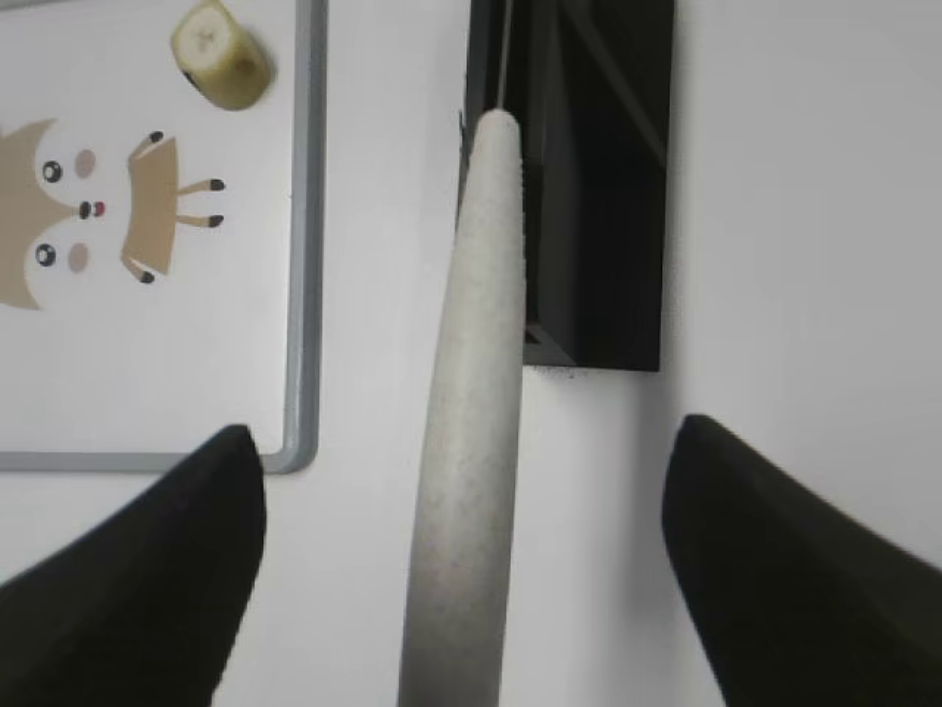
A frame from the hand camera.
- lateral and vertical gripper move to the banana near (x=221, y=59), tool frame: 9.3 centimeters left; 5.0 centimeters up
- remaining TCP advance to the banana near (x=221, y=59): 20.9 centimeters
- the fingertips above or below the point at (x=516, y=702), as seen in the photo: above
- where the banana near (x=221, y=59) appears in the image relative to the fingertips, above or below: above
